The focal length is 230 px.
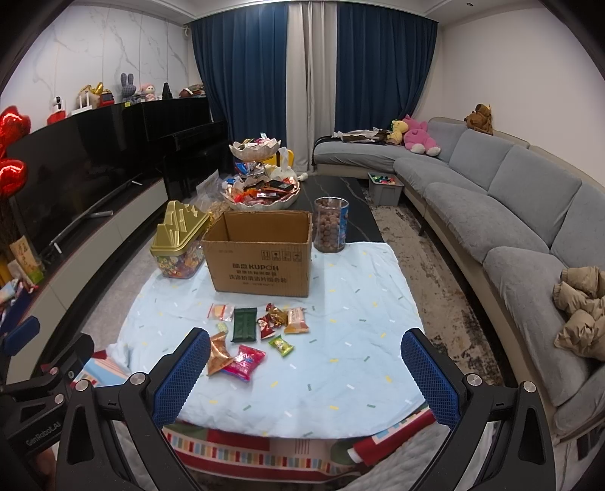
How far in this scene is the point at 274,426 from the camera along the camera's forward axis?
0.301m

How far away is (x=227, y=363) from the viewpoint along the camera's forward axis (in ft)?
1.209

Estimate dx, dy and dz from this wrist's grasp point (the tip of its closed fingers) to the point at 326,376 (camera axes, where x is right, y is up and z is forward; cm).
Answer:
(3.5, -17.2, 24.9)

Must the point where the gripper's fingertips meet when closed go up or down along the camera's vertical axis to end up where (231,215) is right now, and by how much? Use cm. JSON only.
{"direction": "up", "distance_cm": 15.1}

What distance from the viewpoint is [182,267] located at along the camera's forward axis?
571 mm

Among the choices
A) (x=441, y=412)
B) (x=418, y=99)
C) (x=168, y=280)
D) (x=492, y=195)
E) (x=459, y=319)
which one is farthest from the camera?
(x=418, y=99)

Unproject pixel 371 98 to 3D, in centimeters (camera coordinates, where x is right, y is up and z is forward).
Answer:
(78.8, 195.1, 223.3)

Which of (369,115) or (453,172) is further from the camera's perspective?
(369,115)

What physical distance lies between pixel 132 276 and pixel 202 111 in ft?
7.136

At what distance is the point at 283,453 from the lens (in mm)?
355

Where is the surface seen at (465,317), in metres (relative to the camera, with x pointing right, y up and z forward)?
(0.784, -0.281, 0.927)

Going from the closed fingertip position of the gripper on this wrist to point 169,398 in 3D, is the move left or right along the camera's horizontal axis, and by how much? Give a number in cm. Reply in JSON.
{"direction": "left", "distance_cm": 5.2}

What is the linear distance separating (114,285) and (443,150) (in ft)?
9.935

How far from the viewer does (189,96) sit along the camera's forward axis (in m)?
1.951

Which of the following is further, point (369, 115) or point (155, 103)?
point (369, 115)

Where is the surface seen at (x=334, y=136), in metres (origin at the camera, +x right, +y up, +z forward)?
(0.295, 1.282, 2.170)

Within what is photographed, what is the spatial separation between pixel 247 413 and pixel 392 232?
1.472 m

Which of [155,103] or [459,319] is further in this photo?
[155,103]

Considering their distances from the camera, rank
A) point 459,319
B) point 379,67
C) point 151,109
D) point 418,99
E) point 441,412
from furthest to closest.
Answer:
point 418,99 → point 379,67 → point 151,109 → point 459,319 → point 441,412

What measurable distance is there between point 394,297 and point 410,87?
286.3 cm

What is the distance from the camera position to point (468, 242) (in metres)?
0.857

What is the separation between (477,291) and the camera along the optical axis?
2.792 ft

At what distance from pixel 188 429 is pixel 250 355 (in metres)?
0.226

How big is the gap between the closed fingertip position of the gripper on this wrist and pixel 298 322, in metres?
0.336

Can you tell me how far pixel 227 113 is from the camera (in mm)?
2324

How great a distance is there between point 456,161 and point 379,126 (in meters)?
1.157

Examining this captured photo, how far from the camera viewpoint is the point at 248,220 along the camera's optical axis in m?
0.583
